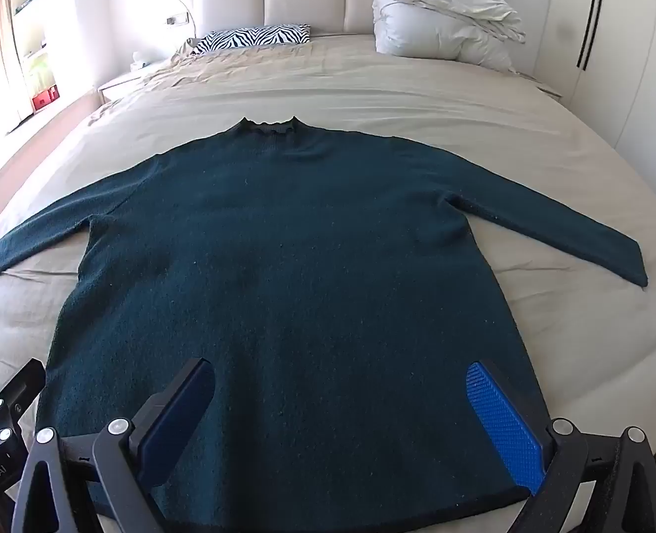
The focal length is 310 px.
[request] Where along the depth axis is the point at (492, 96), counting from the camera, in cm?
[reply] 68.0
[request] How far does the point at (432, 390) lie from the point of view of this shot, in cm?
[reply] 20.8
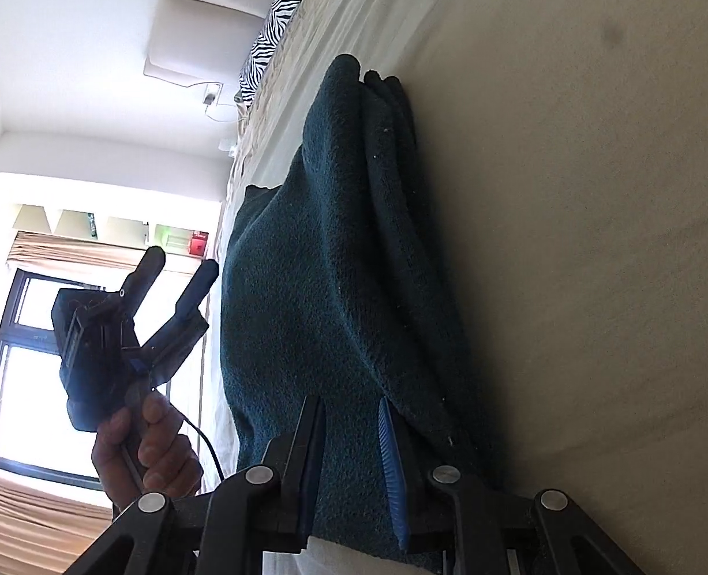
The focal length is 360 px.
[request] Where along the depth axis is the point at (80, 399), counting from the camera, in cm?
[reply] 17.9
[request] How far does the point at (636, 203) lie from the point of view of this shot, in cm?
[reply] 7.5
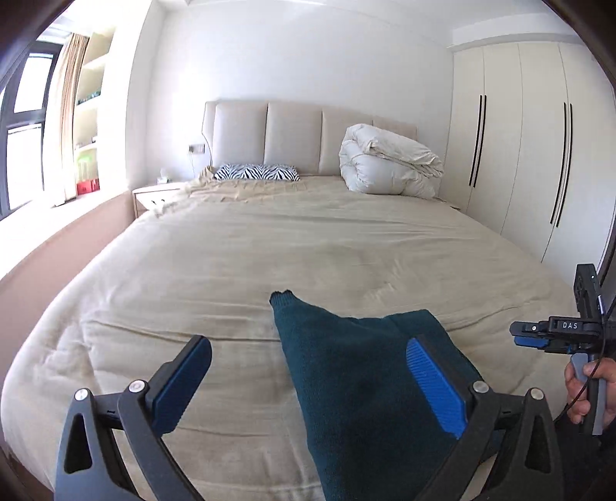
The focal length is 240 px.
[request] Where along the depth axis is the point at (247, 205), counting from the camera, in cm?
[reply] 91.7
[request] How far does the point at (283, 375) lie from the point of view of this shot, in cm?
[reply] 28.5
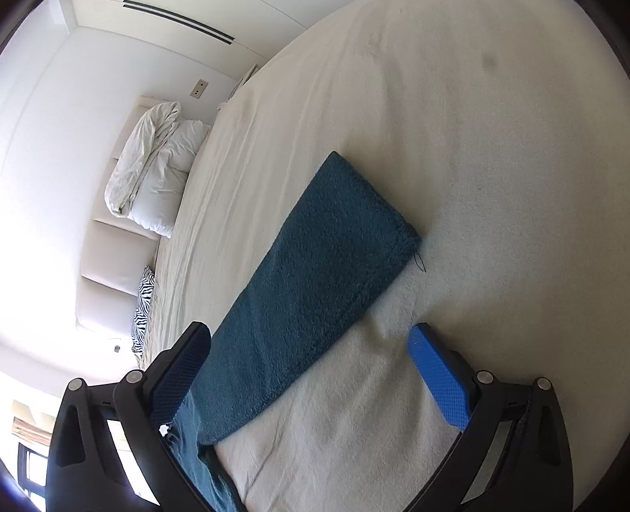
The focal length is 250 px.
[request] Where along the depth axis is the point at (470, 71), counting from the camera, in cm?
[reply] 8.5
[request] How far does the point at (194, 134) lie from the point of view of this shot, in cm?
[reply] 86.8
